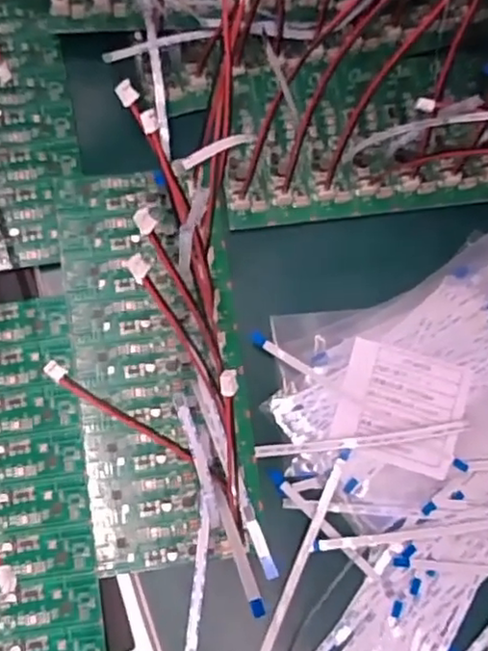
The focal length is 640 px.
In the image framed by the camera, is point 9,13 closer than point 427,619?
No

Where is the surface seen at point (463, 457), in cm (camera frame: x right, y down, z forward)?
(10.4, 6.3, 30.9)

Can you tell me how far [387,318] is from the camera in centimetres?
32.4

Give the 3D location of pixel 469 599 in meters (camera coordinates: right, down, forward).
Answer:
(0.105, 0.128, 0.300)

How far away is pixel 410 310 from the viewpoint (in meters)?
0.324

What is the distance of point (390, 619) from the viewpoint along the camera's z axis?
299 millimetres

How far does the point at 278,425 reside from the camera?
309 millimetres

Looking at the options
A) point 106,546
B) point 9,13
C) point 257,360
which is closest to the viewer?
point 106,546

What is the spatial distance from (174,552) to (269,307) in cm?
12.9

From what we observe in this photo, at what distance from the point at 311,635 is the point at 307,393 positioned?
0.112m

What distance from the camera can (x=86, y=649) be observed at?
278mm

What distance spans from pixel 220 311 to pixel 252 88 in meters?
0.122

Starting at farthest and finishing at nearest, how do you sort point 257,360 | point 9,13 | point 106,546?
point 9,13, point 257,360, point 106,546

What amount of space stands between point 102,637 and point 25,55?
0.301 m

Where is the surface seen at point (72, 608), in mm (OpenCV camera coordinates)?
(-78, 128, 282)

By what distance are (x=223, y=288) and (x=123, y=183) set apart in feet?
0.249

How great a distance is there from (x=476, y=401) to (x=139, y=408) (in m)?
0.163

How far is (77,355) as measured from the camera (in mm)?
308

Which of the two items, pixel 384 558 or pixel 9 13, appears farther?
pixel 9 13

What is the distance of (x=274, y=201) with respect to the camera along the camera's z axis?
0.339 meters

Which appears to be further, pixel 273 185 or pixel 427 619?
pixel 273 185

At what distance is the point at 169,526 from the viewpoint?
0.295 meters

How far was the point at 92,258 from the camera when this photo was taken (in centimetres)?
32.3
